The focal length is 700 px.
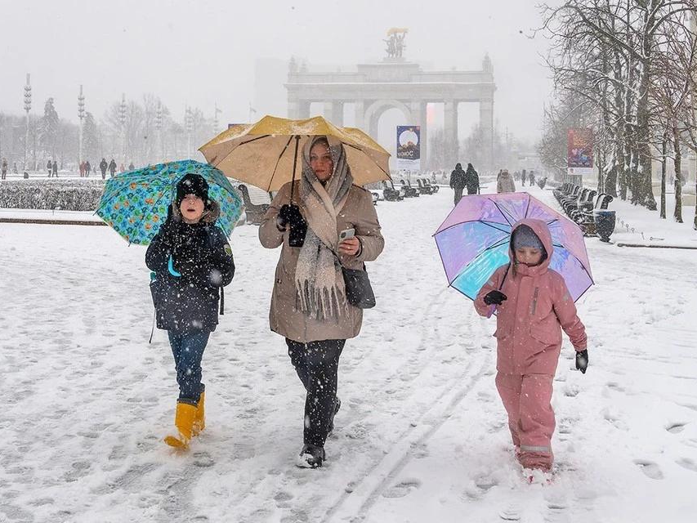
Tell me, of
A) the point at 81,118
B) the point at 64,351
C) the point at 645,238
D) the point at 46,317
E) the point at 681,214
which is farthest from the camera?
the point at 81,118

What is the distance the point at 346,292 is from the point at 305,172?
2.39ft

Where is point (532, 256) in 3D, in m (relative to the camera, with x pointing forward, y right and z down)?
(3.92, 1.02, -0.03)

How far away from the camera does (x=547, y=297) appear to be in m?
3.91

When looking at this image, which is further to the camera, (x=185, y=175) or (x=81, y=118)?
(x=81, y=118)

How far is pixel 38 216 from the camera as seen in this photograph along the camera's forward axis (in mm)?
20495

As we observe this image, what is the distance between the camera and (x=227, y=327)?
26.1 feet

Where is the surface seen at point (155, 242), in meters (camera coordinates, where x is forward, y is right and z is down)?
(4.25, -1.17, -0.12)

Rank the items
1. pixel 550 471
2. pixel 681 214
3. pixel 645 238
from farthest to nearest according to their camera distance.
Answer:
pixel 681 214 > pixel 645 238 > pixel 550 471

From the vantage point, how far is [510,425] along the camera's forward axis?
4241 millimetres

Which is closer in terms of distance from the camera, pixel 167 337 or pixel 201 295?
pixel 201 295

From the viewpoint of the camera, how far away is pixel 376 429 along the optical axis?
4.82 m

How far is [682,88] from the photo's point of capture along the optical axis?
1965cm

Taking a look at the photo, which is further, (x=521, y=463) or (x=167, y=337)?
(x=167, y=337)

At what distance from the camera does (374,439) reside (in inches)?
183

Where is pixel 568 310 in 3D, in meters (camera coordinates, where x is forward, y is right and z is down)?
(3.91, 1.22, 0.27)

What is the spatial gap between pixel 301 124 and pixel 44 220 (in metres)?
17.2

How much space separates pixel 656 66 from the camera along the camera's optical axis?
2208cm

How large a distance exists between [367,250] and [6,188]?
22.7 m

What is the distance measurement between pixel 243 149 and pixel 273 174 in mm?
257

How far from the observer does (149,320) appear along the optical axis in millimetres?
8124

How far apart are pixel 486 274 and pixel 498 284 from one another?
61 cm

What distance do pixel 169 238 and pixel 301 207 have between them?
844 mm
